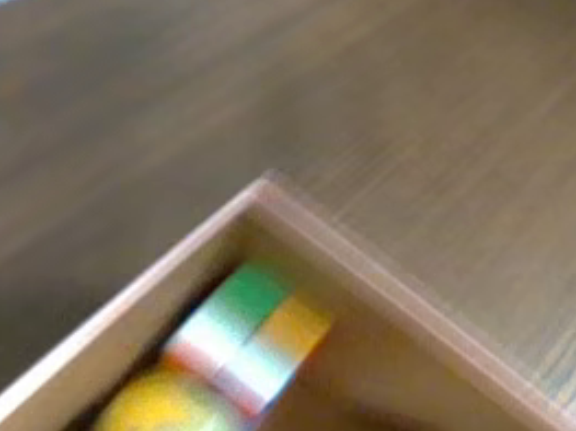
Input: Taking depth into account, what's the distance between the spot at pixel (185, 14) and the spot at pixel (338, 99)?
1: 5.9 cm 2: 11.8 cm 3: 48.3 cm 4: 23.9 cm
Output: 2
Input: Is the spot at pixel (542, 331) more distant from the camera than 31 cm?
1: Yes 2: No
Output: 1
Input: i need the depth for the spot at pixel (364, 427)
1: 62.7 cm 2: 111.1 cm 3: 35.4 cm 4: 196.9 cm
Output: 3
